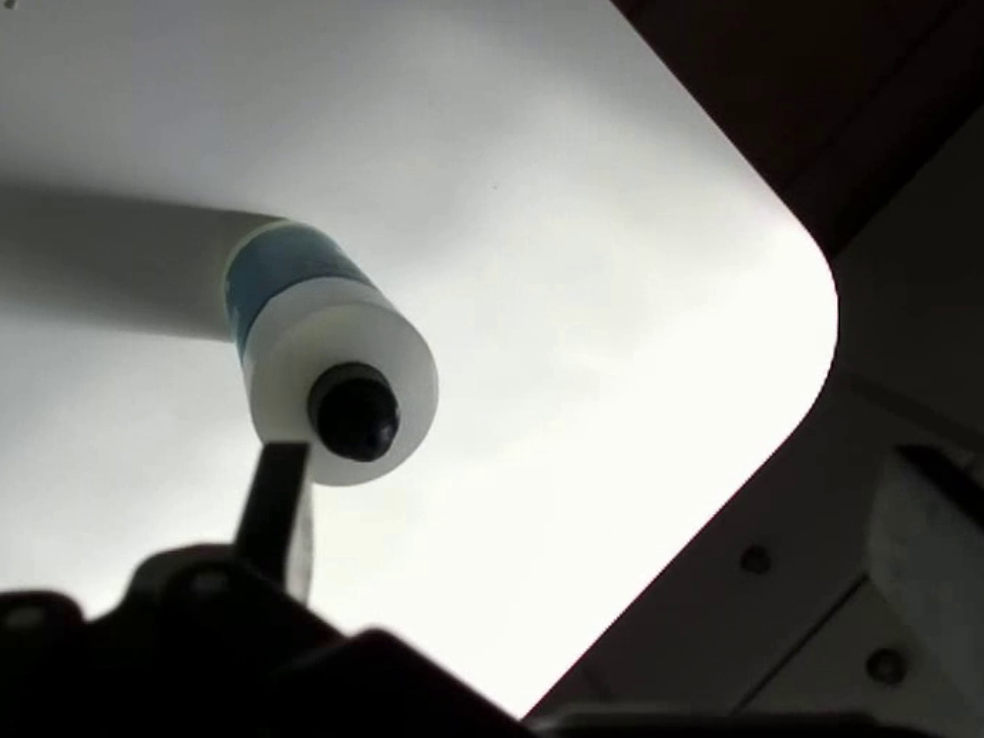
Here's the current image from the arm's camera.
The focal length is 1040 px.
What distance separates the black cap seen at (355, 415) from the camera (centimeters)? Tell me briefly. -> The black cap seen at (355, 415) is at a depth of 31.0cm.
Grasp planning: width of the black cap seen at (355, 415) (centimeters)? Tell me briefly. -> Edge to edge, the black cap seen at (355, 415) spans 2.6cm.
